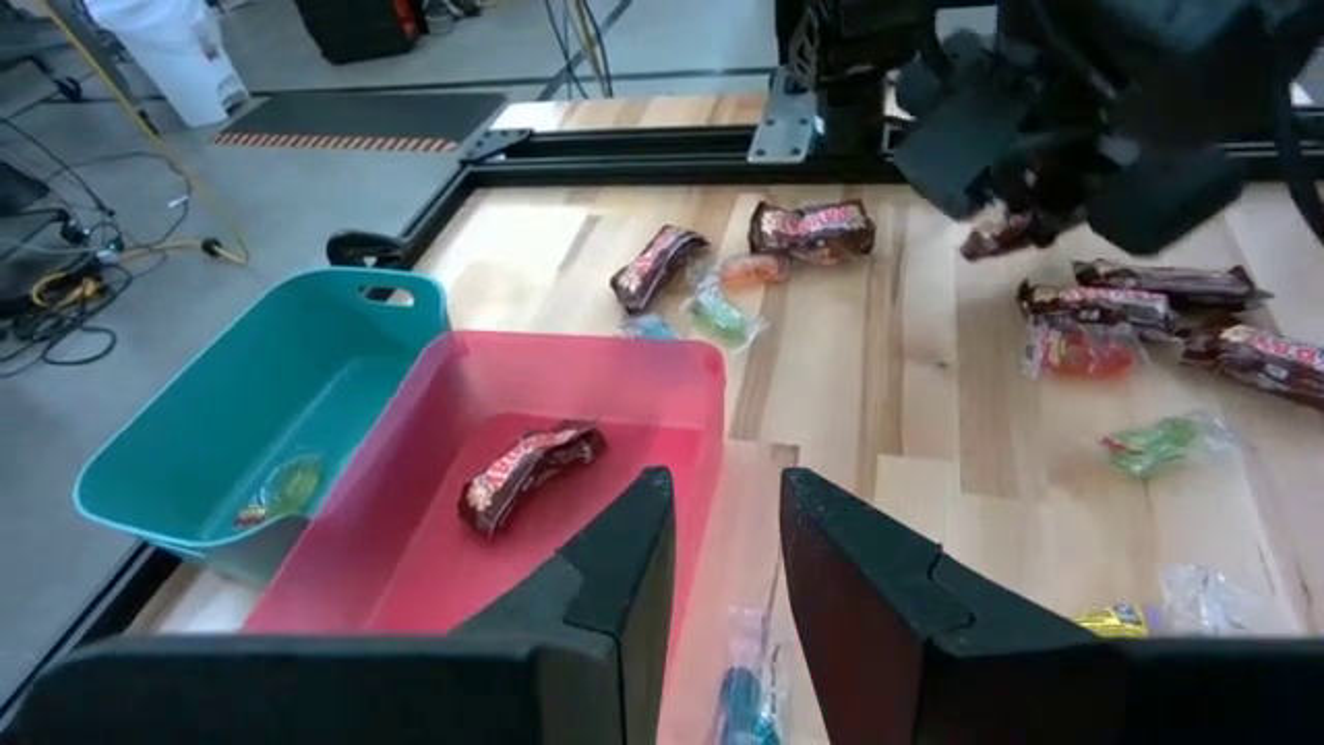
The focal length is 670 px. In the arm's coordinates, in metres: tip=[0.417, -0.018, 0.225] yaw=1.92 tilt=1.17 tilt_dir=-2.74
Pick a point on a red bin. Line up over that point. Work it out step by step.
Red bin: pixel (445, 543)
Where the gripper would land: below the picture
Error right in the picture ≈ -0.171 m
Error up in the picture ≈ 0.150 m
Picture right, in the arm's axes = (cos(yaw), sin(yaw)) = (cos(1.92), sin(1.92)) = (-0.342, 0.940)
Picture up, in the arm's axes = (-sin(yaw), cos(yaw)) = (-0.940, -0.342)
Move = error right × picture right + error up × picture up = -0.171 × (-0.342, 0.940) + 0.150 × (-0.940, -0.342) = (-0.083, -0.212) m
Goal = tip + move = (0.417, -0.018) + (-0.083, -0.212) = (0.334, -0.230) m
Length of the move = √((-0.083)² + (-0.212)²) = 0.228 m
Lined up to begin with (within 0.02 m)? 0.228 ≥ 0.02, so no
